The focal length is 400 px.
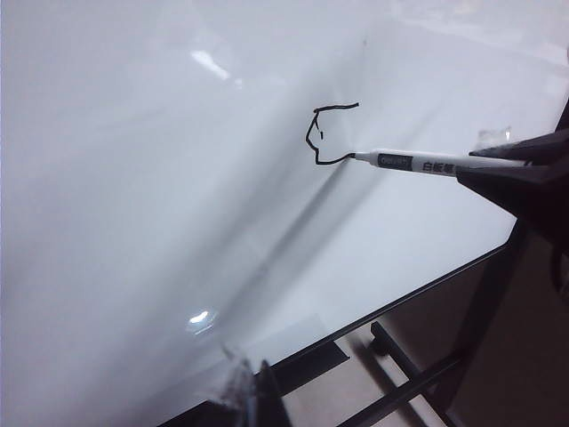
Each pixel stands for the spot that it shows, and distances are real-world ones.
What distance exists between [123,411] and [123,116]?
29.3cm

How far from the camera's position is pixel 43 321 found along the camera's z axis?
0.279 m

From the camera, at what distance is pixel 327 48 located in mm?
269

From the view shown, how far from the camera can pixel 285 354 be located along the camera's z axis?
476 mm

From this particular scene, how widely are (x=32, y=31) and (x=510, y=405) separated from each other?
1131 millimetres

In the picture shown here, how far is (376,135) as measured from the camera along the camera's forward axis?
0.340m

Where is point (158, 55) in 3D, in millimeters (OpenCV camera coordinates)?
(-72, -86, 220)

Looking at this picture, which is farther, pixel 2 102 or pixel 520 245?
pixel 520 245

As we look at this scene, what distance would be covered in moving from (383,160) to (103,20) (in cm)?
20.3

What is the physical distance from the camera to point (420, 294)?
56.4cm

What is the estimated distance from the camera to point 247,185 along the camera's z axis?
300 mm

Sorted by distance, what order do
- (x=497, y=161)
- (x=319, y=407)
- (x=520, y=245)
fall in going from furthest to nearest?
1. (x=319, y=407)
2. (x=520, y=245)
3. (x=497, y=161)

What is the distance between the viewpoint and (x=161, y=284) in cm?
31.3

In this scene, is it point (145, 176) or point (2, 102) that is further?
point (145, 176)

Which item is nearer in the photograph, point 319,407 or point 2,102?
point 2,102

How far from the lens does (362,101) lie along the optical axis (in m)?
0.310

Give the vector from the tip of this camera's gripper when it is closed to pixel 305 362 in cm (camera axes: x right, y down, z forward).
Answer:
(2.5, 14.0, 39.1)

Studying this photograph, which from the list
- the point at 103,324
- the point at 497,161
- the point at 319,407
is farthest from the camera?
the point at 319,407

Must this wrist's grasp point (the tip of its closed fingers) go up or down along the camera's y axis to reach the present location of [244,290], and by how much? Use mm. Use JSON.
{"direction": "down", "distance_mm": 32}

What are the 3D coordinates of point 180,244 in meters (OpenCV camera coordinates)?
(-0.083, 0.022, 0.301)

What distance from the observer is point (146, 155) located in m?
0.248

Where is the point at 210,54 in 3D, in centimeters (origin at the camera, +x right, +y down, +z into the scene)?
(-4.7, -9.2, 23.3)

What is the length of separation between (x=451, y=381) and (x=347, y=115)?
2.866 ft

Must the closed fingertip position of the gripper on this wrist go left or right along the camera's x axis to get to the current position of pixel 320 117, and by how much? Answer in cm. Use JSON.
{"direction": "right", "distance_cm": 3.0}

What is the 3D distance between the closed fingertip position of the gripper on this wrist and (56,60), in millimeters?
186

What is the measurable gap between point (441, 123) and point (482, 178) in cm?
13.6

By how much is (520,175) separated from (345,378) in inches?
41.79
